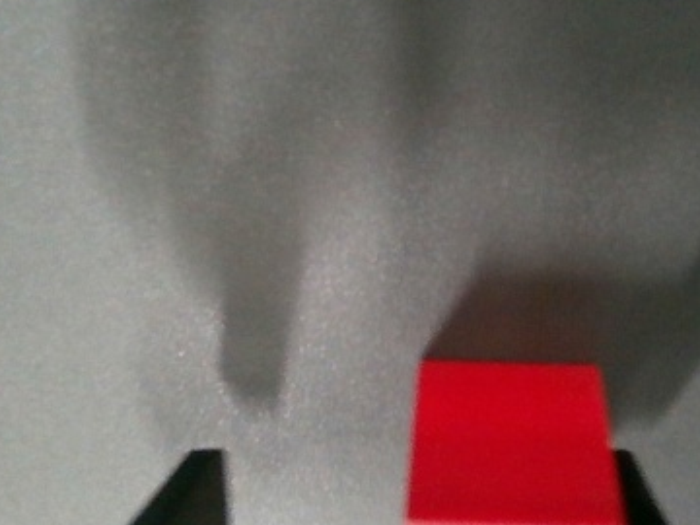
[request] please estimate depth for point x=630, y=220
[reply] 12.1 centimeters
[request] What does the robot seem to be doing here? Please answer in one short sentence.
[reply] It seems to be gripping or about to grip an object between its fingers.
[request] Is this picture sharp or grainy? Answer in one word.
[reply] Grainy
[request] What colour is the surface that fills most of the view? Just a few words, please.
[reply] Plain grey
